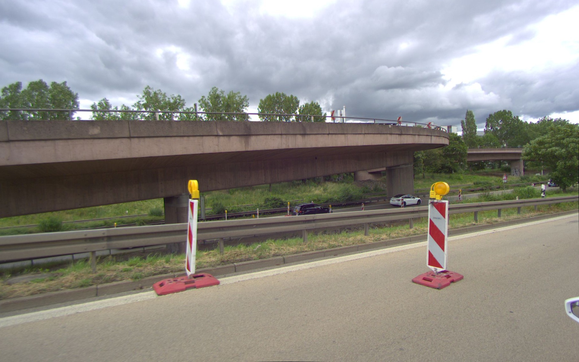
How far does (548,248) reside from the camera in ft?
23.3

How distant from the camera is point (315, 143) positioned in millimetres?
14688

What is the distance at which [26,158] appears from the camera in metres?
8.53

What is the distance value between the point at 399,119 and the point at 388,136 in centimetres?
416

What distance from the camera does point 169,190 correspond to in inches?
569

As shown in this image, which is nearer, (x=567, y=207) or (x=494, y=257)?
(x=494, y=257)

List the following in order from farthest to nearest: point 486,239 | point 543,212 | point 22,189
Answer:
point 543,212 → point 22,189 → point 486,239

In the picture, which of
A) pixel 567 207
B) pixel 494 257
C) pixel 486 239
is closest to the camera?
pixel 494 257

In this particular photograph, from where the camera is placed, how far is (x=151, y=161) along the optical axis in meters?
12.2

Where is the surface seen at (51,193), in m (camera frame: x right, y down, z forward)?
(-9.72, 0.40, 12.01)

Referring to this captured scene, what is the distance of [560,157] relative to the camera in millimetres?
34963

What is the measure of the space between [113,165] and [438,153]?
3122 inches

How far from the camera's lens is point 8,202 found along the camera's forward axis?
37.1 ft

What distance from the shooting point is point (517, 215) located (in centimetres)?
1240

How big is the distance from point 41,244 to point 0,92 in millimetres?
45771

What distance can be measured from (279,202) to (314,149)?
1888 centimetres

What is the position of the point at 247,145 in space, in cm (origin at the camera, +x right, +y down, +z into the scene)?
(-183, -151, 1238)

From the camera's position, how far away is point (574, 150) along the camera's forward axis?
31388 mm

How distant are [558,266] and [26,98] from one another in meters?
66.5

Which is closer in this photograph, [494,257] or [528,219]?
[494,257]

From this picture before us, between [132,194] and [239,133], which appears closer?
[239,133]

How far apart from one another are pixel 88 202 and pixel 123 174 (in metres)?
1.75

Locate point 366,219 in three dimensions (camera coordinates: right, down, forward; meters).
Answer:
(1.94, 0.90, 7.68)
